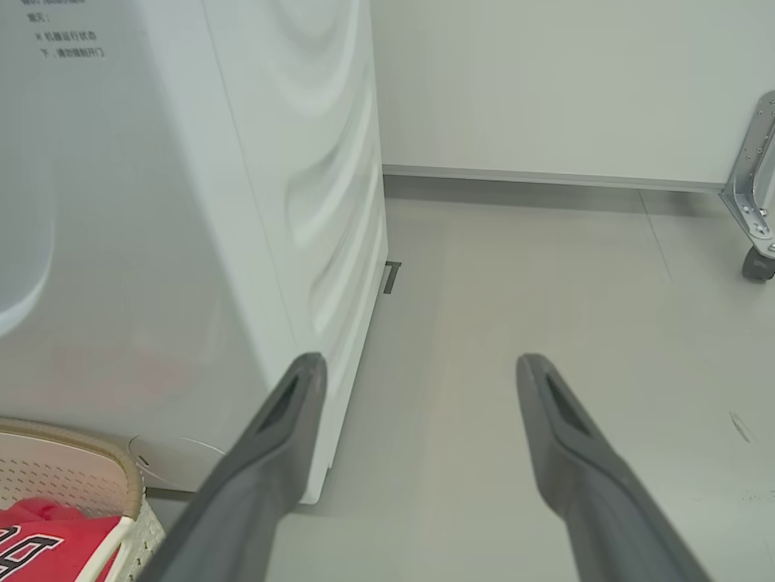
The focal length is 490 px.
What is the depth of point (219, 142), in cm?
24.7
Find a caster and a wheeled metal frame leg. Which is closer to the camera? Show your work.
Caster: pixel (756, 267), depth ≈ 70.4 cm
Wheeled metal frame leg: pixel (739, 196), depth ≈ 78.1 cm
Compare the depths: 70.4 < 78.1
Closer: caster
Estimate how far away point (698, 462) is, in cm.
51.2
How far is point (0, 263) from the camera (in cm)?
30.6
